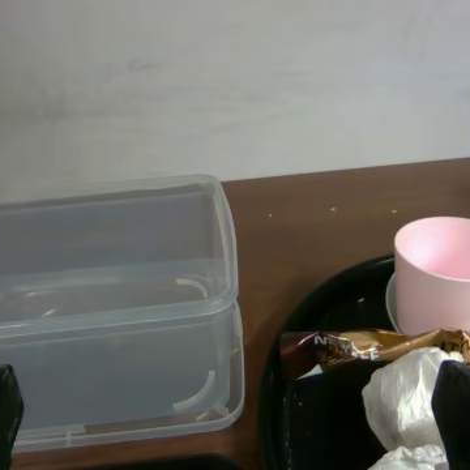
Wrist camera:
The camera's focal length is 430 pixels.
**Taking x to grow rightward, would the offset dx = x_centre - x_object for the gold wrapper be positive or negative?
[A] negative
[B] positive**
[A] negative

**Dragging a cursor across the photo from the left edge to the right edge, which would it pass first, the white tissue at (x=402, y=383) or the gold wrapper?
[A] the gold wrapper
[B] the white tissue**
[A] the gold wrapper

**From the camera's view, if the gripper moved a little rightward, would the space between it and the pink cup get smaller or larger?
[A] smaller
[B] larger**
[A] smaller

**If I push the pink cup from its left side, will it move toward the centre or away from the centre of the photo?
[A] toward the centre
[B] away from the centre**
[B] away from the centre

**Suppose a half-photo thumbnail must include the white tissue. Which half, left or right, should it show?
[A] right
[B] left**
[A] right

